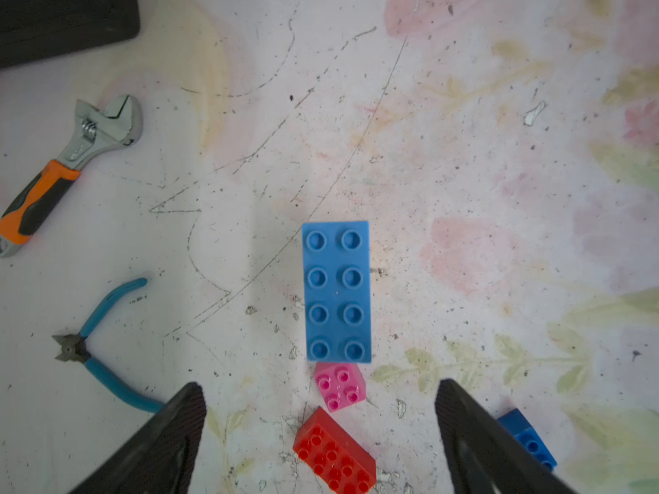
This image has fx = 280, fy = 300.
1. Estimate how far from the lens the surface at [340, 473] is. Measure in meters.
Approx. 0.225 m.
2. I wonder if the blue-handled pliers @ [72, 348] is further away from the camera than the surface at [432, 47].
Yes.
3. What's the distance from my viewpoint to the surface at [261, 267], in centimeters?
Approx. 23.5 cm.
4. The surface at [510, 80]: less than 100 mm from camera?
No.
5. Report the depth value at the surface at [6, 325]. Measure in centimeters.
Approx. 27.2 cm.
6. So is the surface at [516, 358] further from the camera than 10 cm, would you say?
Yes.
